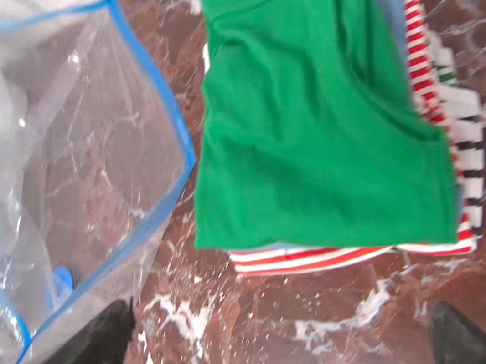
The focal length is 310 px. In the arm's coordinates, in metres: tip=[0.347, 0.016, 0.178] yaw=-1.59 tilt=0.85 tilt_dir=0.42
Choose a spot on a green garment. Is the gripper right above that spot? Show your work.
Green garment: pixel (325, 166)
Going straight down, the gripper lands at: (372, 266)
Error right in the picture ≈ -0.017 m
Error up in the picture ≈ 0.066 m
Picture right, in the arm's axes = (cos(yaw), sin(yaw)) = (cos(-1.59), sin(-1.59)) = (-0.019, -1.000)
Picture up, in the arm's axes = (-sin(yaw), cos(yaw)) = (1.000, -0.019)
Move = error right × picture right + error up × picture up = -0.017 × (-0.019, -1.000) + 0.066 × (1.000, -0.019) = (0.066, 0.016) m
Goal = tip + move = (0.347, 0.016) + (0.066, 0.016) = (0.413, 0.032) m
Length of the move = √(0.066² + 0.016²) = 0.068 m
Lined up (within 0.02 m)? 0.068 ≥ 0.02, so no
